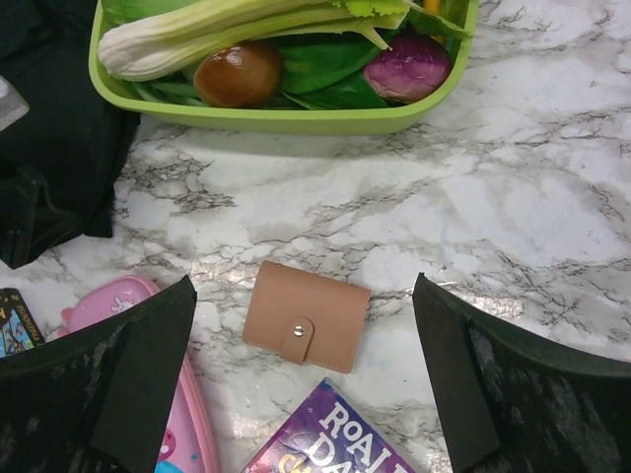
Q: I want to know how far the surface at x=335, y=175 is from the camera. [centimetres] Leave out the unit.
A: 38.9
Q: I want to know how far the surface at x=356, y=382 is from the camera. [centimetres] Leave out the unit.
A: 34.5
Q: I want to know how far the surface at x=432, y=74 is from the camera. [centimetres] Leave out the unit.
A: 29.7
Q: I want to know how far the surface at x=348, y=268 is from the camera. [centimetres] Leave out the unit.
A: 36.8
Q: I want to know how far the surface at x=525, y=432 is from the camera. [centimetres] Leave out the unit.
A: 7.5
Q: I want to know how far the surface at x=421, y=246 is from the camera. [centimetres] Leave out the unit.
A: 36.1
